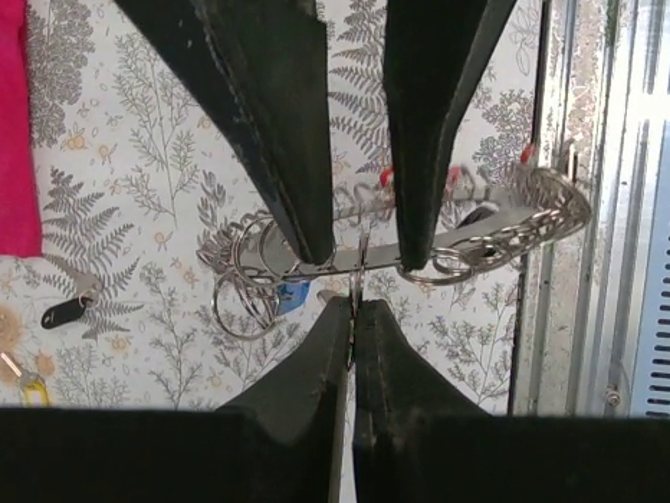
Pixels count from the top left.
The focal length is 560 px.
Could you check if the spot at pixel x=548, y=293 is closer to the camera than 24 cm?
No

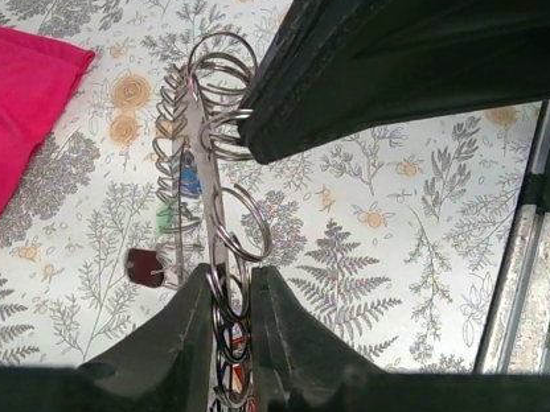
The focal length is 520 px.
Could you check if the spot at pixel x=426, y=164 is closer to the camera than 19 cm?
No

